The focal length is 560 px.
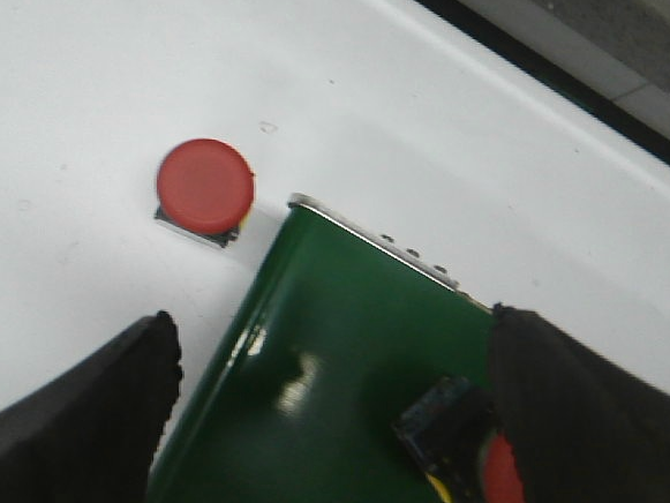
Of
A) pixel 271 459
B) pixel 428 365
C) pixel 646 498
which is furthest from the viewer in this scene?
pixel 428 365

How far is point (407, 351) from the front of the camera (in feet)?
0.805

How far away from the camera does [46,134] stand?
0.278 metres

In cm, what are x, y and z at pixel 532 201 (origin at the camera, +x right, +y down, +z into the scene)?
(12.1, -3.1, 34.7)

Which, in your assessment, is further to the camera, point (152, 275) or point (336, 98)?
point (336, 98)

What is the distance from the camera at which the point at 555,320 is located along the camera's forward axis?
343 mm

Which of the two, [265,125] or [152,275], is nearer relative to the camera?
[152,275]

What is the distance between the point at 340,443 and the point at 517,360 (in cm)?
14.1

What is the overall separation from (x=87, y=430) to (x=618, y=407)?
0.244 ft

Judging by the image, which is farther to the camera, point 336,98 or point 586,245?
point 586,245

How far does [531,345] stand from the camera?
10.5 cm

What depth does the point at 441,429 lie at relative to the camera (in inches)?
8.71

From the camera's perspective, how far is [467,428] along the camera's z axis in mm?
217

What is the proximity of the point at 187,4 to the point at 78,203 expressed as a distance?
12.3cm

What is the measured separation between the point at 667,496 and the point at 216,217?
0.182 meters

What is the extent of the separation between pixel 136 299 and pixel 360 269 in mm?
117

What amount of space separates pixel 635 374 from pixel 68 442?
355 millimetres

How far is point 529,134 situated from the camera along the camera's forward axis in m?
0.352

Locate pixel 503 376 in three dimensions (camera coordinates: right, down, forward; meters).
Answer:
(0.034, 0.025, 0.116)

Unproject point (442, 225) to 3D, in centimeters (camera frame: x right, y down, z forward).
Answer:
(6.2, -1.5, 32.9)

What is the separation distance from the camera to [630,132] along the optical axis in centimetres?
37.4

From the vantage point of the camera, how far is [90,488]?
87 mm

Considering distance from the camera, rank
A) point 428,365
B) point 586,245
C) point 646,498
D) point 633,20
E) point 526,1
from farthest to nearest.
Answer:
point 586,245, point 526,1, point 633,20, point 428,365, point 646,498
